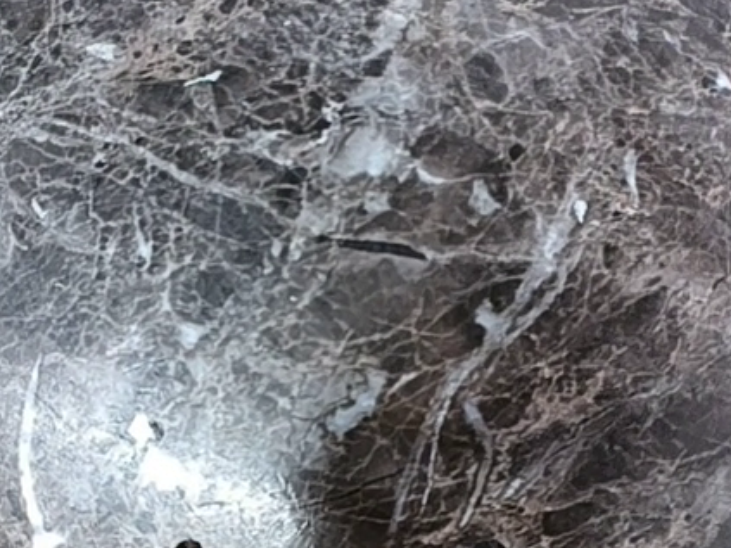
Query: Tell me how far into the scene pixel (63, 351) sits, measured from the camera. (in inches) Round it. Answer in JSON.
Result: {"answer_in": 5}
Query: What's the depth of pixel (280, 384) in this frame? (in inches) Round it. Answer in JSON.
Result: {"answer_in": 5}
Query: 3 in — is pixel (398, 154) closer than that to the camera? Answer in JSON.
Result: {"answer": false}
